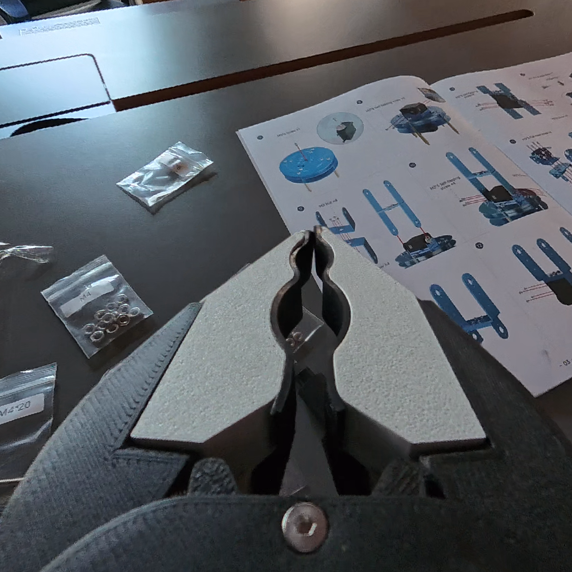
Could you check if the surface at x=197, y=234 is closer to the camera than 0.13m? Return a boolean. false
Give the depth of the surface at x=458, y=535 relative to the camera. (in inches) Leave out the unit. 1.9
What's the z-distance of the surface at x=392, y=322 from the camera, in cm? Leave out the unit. 8.8
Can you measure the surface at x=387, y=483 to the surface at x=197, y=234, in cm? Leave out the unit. 23.1
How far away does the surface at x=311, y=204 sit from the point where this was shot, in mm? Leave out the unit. 278
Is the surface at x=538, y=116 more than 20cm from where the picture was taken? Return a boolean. true
